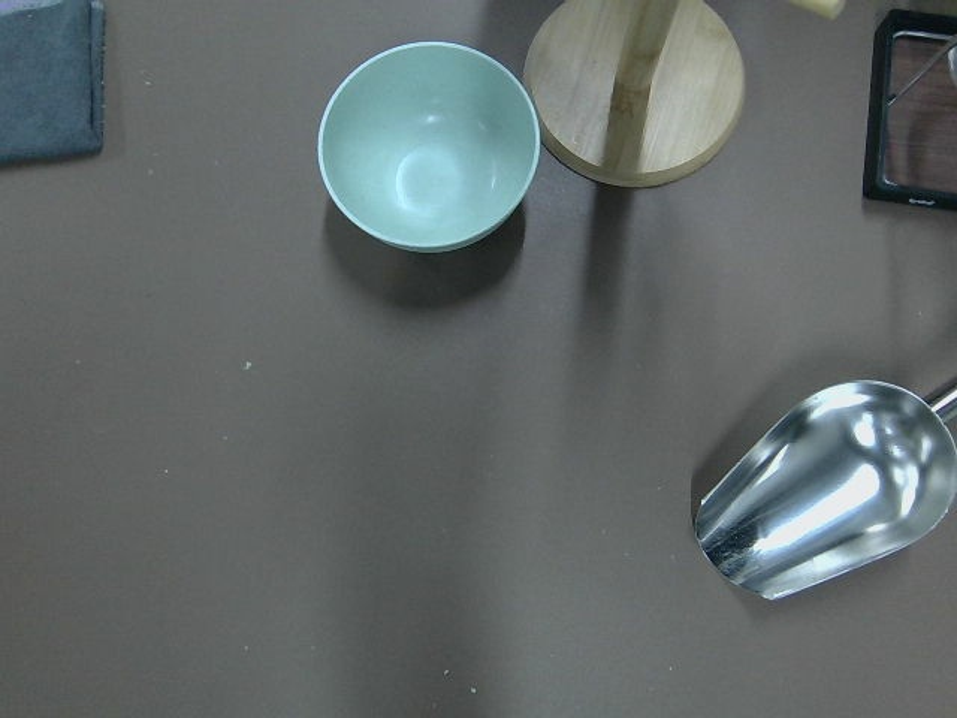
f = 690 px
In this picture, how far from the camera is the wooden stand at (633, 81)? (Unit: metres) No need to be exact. 0.45 metres
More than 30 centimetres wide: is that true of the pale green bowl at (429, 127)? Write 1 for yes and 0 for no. 0
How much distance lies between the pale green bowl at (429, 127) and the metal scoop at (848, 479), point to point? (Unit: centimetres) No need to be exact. 34 centimetres
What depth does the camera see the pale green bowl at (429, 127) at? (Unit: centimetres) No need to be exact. 46 centimetres
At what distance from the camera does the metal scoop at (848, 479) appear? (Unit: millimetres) 409 millimetres
